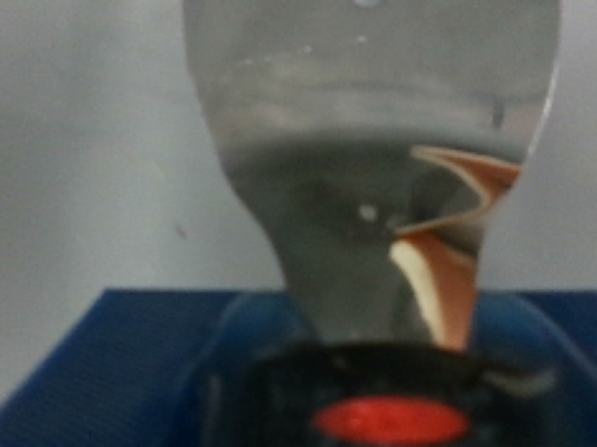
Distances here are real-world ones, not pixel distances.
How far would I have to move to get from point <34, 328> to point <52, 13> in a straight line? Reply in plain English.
Somewhere around 2.3 inches.
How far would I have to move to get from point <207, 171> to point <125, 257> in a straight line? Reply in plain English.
Somewhere around 0.8 inches.
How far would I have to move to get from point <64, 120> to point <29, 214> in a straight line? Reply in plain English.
Somewhere around 0.7 inches.
